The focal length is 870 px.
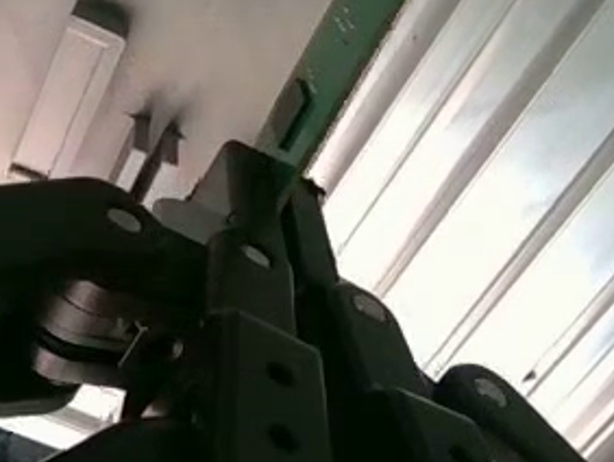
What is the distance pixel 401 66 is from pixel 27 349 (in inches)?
7.76

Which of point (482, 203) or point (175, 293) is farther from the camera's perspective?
point (482, 203)

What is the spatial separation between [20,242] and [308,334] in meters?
0.049

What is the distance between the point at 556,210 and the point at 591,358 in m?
0.070

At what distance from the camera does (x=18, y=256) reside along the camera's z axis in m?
0.095

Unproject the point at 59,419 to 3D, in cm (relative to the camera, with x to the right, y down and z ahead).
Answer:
(-9.8, 7.5, 33.4)

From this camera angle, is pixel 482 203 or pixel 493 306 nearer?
pixel 482 203

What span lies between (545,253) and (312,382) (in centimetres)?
24.1

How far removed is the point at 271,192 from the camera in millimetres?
152

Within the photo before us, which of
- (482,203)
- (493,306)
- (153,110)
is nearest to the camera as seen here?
(153,110)

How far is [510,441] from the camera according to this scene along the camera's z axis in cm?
12.0

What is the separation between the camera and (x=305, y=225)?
151 mm

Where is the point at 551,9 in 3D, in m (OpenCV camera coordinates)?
(0.075, -0.068, 0.279)

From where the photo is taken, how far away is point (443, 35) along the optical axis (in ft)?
0.913

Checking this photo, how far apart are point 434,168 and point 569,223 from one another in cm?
5.5

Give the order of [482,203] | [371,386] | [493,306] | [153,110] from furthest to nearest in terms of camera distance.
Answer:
[493,306], [482,203], [153,110], [371,386]

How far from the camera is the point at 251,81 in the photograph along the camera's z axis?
27.1 cm

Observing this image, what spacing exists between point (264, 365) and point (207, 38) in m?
0.185

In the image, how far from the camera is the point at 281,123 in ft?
0.566

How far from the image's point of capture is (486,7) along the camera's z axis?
275mm

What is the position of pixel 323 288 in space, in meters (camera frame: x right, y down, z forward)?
(0.002, 0.009, 0.137)

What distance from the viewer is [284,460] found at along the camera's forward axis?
0.082 m

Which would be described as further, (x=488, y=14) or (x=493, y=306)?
(x=493, y=306)
